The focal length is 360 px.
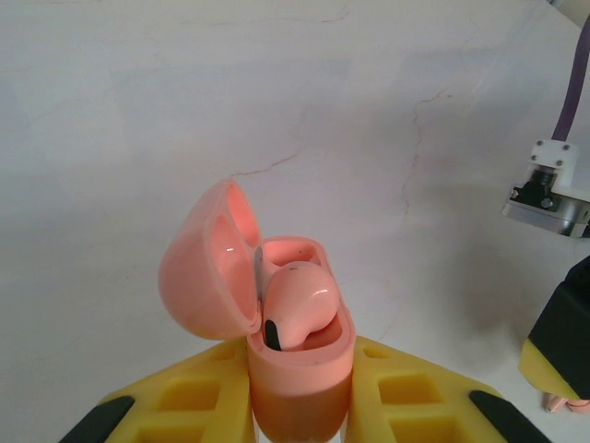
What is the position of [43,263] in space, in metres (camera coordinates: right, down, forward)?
(-0.159, 0.027, 0.227)

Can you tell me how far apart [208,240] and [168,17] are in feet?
1.391

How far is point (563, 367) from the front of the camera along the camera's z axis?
0.191 m

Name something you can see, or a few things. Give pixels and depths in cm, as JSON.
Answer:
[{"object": "salmon-pink charging case", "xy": [300, 369], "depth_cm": 6.2}]

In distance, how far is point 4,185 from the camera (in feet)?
0.820

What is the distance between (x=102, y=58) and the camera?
34.1cm

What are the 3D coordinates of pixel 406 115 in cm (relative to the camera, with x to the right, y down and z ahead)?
(11.9, -11.3, 38.8)

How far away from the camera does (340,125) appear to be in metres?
0.357

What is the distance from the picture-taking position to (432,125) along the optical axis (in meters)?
0.390

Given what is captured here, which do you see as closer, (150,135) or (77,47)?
(150,135)

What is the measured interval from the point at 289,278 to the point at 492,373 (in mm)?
240

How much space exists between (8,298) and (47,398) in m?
0.065

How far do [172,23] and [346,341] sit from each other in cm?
42.9

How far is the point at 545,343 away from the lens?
198mm

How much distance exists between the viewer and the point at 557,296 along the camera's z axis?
19.2cm

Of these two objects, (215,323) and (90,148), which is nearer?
(215,323)

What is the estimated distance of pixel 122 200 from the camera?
26.2 centimetres

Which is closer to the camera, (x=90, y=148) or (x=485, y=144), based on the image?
(x=90, y=148)
